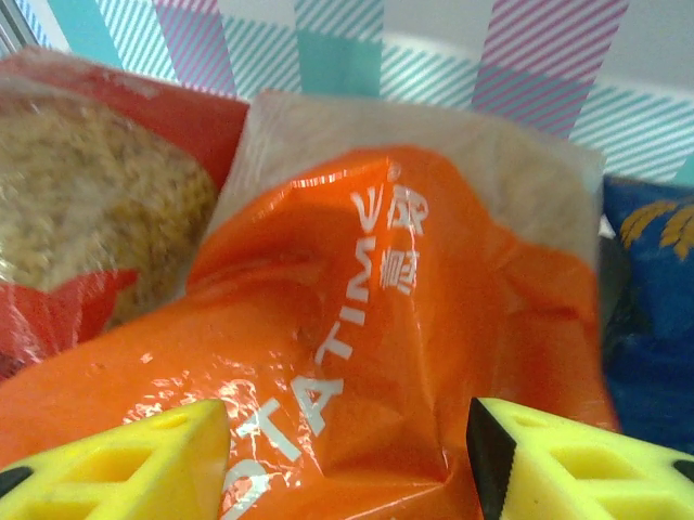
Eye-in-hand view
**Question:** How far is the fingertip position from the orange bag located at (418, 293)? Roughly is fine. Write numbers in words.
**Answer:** Four centimetres.

